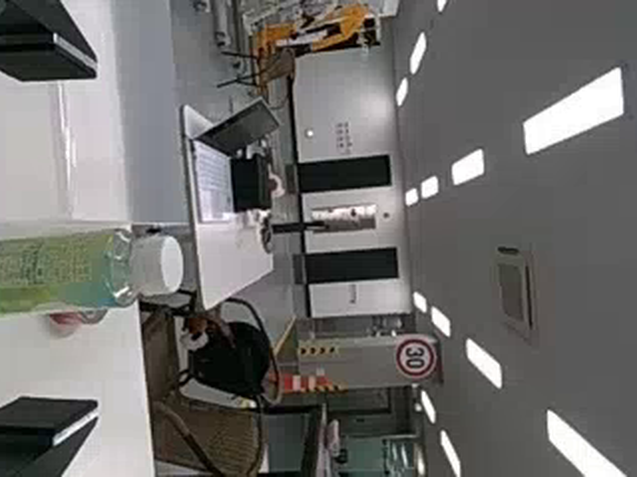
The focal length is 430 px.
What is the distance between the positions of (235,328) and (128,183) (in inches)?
49.62

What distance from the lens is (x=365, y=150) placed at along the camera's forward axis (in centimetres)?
690.2

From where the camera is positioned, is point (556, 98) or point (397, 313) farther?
point (397, 313)

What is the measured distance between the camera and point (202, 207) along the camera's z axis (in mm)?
1245

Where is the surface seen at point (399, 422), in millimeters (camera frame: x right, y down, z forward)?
(1294, 2973, 6996)

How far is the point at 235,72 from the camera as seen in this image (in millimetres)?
4863

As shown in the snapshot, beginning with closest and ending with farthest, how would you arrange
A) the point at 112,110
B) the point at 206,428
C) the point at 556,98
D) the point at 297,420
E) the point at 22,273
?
the point at 22,273, the point at 112,110, the point at 206,428, the point at 297,420, the point at 556,98

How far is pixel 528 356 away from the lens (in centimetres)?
373.5

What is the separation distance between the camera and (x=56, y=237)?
0.922 feet

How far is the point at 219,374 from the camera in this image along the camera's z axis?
5.620 ft

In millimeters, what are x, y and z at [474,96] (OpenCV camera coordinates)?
(1604, -1467, 4470)

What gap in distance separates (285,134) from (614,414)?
5474mm

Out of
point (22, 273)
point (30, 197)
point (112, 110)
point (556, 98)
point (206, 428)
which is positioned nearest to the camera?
point (22, 273)

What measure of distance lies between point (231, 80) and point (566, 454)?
4565 mm

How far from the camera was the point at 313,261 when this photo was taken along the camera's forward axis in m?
7.00

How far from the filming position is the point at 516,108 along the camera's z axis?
3.64 m

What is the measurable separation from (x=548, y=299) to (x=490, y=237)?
1.11m

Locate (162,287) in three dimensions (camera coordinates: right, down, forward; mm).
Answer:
(-102, 32, 279)

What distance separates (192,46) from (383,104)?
13.002ft

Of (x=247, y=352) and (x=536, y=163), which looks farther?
(x=536, y=163)

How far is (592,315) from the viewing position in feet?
9.24

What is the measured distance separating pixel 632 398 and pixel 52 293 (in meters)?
3.09

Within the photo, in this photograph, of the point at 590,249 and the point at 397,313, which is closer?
the point at 590,249
